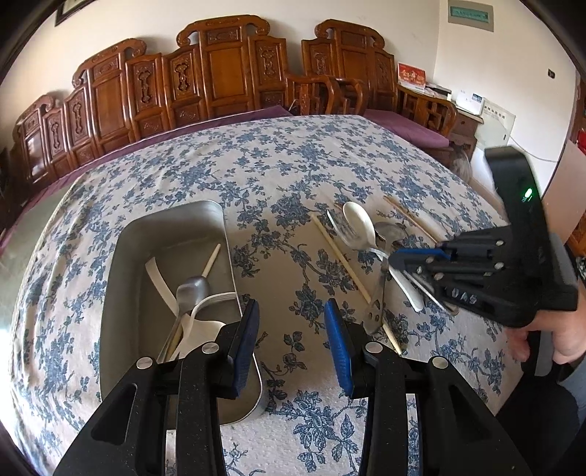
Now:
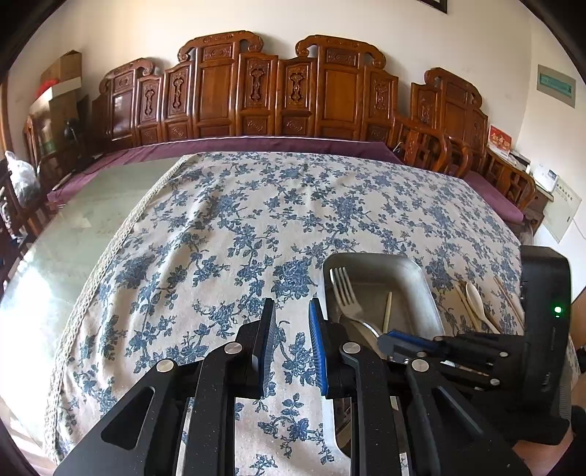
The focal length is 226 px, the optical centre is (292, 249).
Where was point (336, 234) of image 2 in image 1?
[174, 203]
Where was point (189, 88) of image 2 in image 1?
[86, 110]
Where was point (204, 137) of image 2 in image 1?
[108, 152]
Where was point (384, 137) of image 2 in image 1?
[280, 100]
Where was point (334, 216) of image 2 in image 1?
[178, 187]
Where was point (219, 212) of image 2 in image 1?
[89, 219]
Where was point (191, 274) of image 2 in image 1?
[65, 278]
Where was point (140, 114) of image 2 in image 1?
[50, 149]
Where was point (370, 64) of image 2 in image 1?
[253, 34]
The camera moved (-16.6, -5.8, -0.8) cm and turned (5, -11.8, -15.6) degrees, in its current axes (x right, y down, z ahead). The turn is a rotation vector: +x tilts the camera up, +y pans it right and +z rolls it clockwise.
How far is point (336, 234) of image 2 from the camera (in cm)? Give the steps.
Same point in image 1: (174, 203)
Lens distortion: too large to triangulate
Depth by eye ≈ 35.8 cm
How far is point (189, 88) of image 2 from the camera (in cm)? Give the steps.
Same point in image 1: (86, 110)
Lens distortion: too large to triangulate
Depth by eye ≈ 97.7 cm
